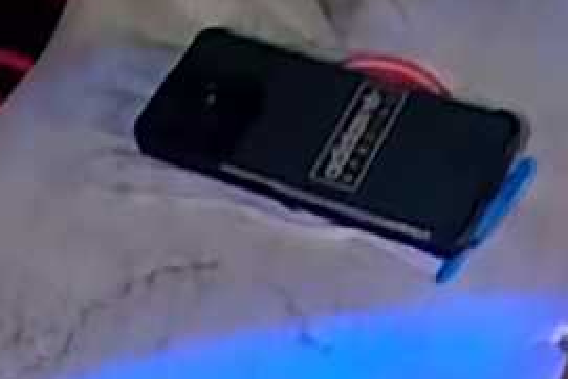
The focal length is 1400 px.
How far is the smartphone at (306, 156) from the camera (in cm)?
64.8
